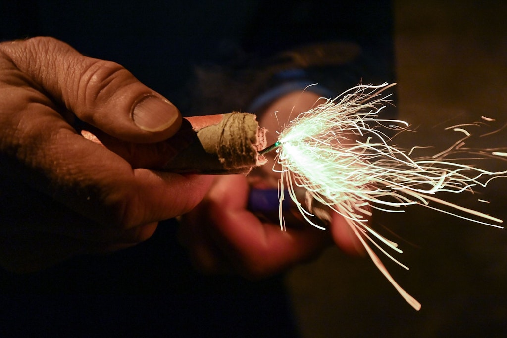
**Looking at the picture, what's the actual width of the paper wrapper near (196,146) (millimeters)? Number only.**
18

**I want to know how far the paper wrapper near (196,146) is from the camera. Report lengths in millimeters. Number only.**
104

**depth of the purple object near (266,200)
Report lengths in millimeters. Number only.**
151

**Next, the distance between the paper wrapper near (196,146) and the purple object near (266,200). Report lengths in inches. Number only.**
2.2

